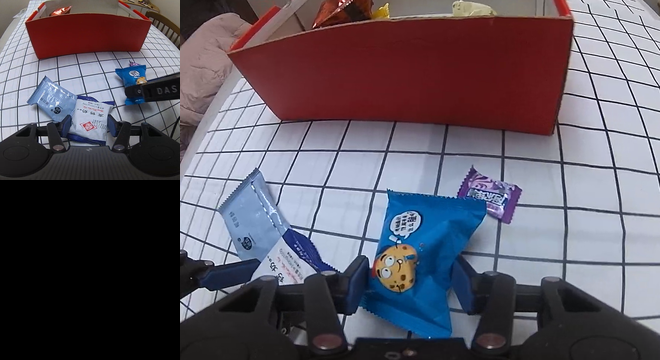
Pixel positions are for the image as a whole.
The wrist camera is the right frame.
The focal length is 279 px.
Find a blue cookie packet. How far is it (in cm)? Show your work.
Pixel: (424, 241)
Edge pixels: (405, 329), (438, 196)
Apparent size = √((438 − 405)² + (329 − 196)²) = 137 px
Actual size ≈ 7.1 cm
Distance = focal length × actual size / apparent size = 279 × 7.1 / 137 = 14.5 cm
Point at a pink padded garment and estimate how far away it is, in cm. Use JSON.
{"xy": [189, 81], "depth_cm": 67.1}
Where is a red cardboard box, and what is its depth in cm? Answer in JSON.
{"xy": [416, 69], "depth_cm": 17.3}
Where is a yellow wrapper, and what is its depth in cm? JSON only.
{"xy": [381, 12], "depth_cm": 27.3}
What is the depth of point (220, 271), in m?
0.16
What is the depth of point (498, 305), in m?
0.07
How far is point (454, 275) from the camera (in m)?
0.13
